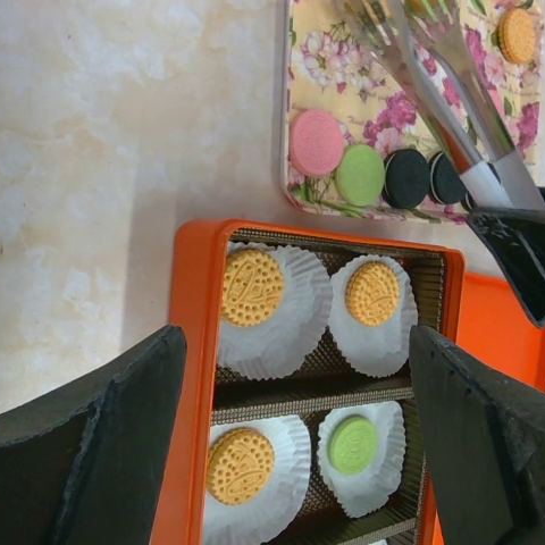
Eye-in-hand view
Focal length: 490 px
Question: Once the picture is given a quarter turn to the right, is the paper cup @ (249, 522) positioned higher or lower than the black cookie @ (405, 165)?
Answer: higher

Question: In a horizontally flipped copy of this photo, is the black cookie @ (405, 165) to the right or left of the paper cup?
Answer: left

